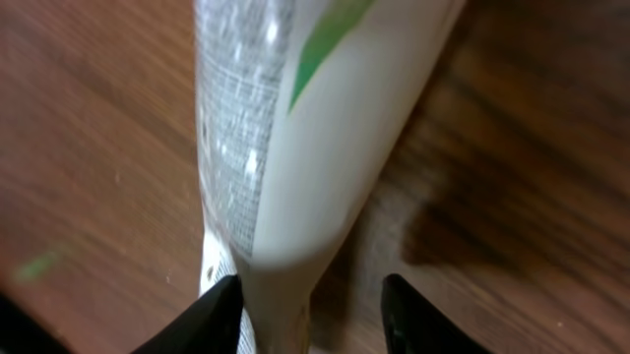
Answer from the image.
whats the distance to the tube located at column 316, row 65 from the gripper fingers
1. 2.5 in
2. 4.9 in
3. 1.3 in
1
